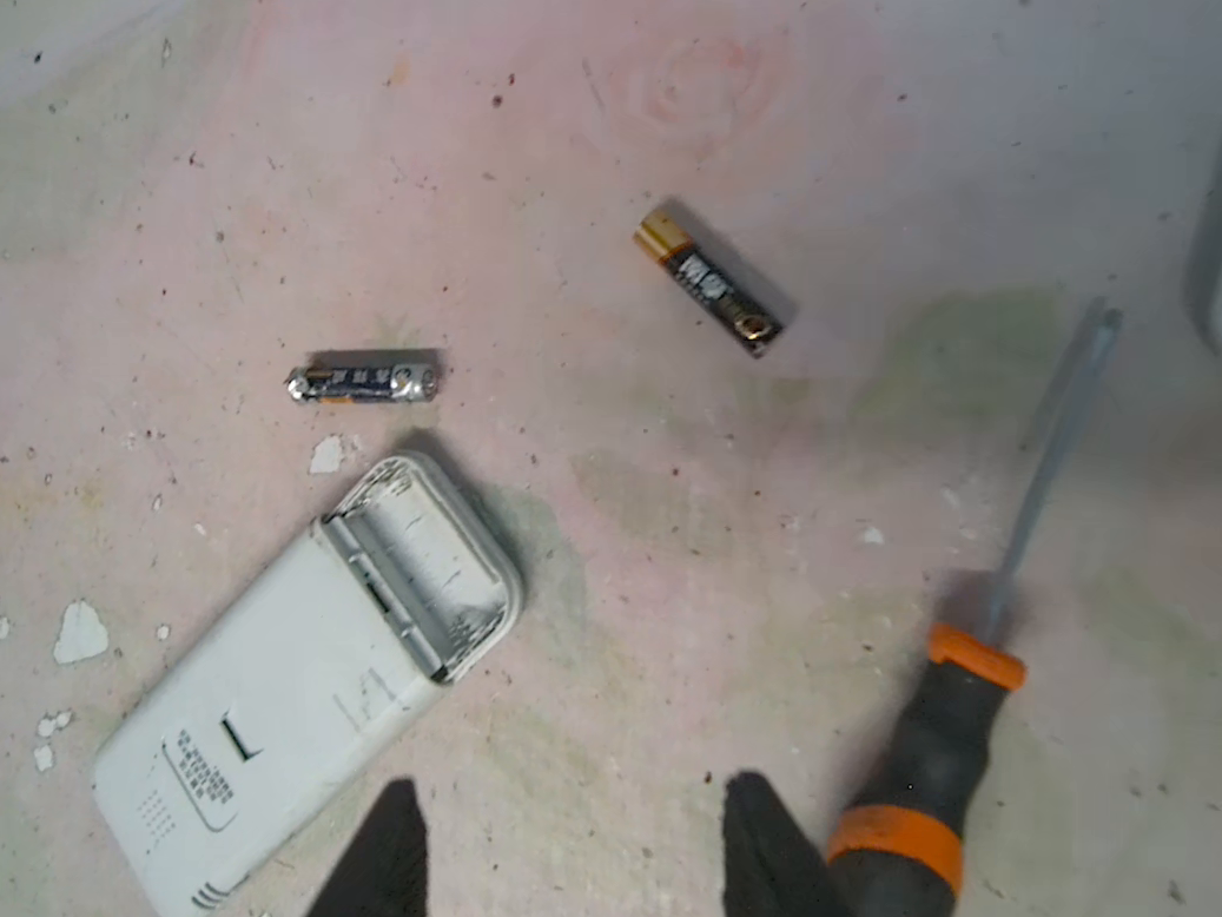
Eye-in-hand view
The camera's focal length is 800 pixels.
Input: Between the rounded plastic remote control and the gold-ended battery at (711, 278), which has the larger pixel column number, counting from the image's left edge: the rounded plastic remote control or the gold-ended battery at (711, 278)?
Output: The gold-ended battery
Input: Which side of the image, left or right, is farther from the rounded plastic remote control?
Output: Right
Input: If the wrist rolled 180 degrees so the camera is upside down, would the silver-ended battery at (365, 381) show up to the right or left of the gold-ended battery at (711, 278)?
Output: Right
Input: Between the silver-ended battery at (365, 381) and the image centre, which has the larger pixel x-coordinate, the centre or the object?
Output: The centre
